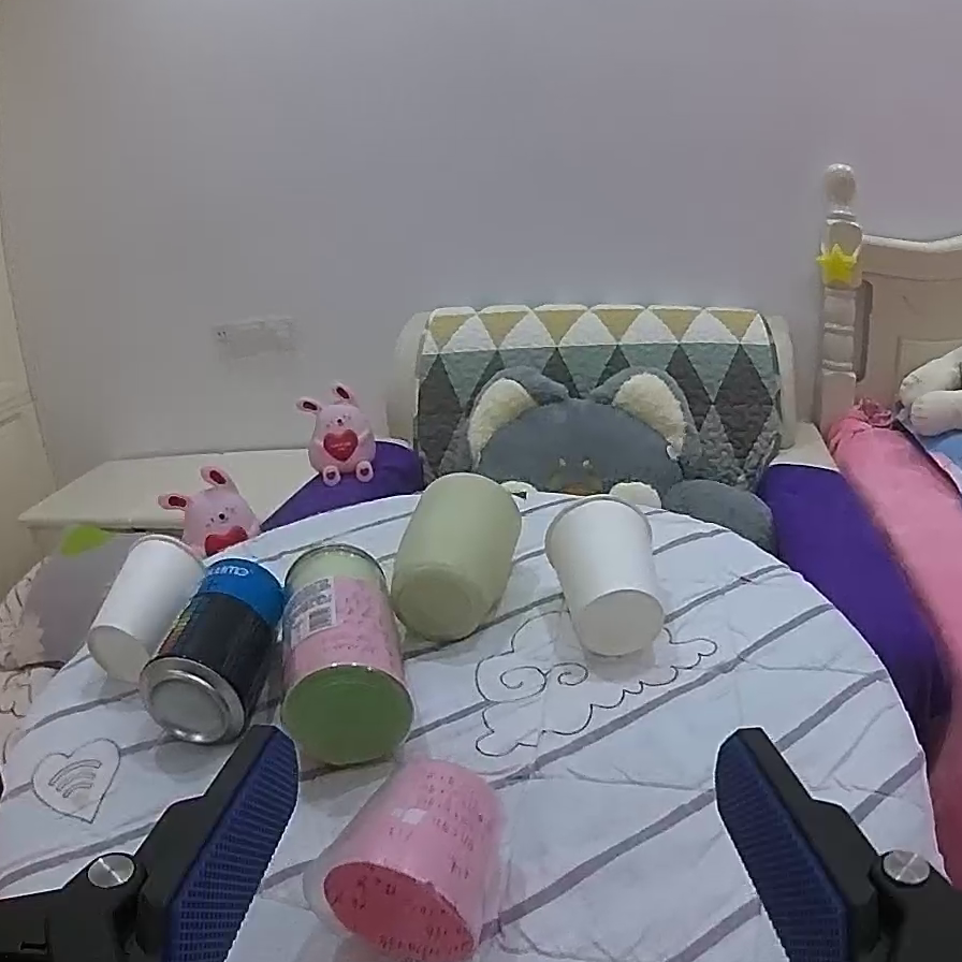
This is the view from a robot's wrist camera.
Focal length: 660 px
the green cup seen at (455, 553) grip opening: 7.4 cm
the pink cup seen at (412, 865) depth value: 20.2 cm
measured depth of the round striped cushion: 21.7 cm
